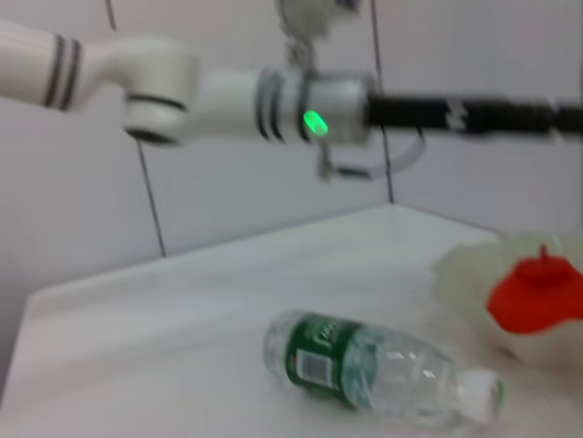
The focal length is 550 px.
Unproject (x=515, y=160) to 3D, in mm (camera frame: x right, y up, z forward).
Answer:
(266, 73, 681)

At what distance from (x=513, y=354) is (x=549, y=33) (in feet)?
1.140

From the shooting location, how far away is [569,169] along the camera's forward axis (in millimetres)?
608

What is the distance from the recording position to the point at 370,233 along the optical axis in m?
0.828

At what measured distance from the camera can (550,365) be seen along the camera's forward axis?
410mm

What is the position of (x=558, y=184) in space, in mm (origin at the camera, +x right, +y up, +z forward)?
(294, 40, 627)

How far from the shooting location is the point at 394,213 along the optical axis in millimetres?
909

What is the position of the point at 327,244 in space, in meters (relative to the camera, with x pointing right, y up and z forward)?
(0.044, -0.035, 0.809)

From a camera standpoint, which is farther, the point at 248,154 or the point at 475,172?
the point at 248,154

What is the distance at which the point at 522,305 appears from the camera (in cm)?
43.0

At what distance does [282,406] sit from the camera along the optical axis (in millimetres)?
426

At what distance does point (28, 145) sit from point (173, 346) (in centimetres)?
40.2

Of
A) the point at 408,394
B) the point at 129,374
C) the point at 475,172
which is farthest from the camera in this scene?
the point at 475,172

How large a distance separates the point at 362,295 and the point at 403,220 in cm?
28.4

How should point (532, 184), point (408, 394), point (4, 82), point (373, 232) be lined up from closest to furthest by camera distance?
1. point (408, 394)
2. point (4, 82)
3. point (532, 184)
4. point (373, 232)

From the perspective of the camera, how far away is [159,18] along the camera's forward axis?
0.800 metres

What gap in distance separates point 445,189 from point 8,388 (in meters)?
0.616

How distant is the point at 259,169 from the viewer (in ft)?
2.944

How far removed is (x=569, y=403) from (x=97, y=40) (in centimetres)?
72.1

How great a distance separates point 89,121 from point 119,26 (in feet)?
0.465

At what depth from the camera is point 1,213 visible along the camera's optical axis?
0.781 metres

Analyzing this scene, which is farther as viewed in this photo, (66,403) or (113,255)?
(113,255)

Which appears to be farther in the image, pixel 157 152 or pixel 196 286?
pixel 157 152
